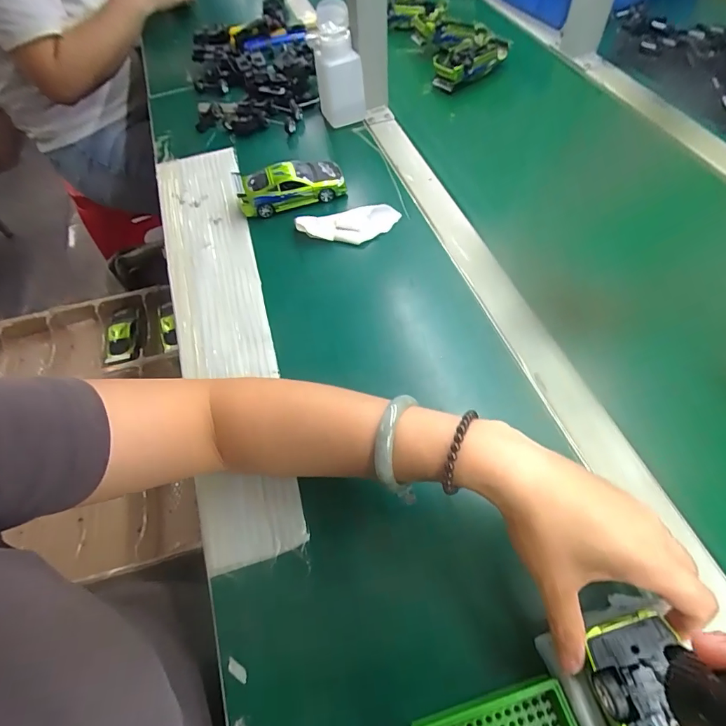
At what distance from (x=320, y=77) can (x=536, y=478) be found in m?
0.573

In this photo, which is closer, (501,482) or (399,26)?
(501,482)

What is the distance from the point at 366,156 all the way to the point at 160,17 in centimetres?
62.5

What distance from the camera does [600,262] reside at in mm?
849

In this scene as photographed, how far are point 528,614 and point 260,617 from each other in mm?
184

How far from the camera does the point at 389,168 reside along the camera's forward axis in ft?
1.717

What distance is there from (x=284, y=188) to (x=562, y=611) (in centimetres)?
47.7

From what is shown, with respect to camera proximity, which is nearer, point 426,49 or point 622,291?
point 426,49

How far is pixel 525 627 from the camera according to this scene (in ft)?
0.905

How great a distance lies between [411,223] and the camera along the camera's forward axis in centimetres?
47.9

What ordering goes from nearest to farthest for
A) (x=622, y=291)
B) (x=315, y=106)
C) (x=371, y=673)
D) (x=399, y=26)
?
1. (x=371, y=673)
2. (x=315, y=106)
3. (x=399, y=26)
4. (x=622, y=291)

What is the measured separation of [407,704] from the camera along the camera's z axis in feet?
0.863

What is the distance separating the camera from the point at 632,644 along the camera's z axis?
0.757 ft

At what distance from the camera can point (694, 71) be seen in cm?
58.5

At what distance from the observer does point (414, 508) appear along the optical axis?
321 millimetres

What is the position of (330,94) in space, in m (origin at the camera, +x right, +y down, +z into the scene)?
(-0.046, -0.375, 0.588)

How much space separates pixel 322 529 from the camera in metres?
0.319

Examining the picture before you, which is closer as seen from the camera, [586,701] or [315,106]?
[586,701]

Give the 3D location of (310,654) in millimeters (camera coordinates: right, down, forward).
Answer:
(-36, 198, 282)

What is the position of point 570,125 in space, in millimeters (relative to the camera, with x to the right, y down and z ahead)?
(362, -415, 736)

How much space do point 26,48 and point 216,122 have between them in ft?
1.411

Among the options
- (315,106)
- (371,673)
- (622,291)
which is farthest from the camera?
(622,291)

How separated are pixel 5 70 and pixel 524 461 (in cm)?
113.1
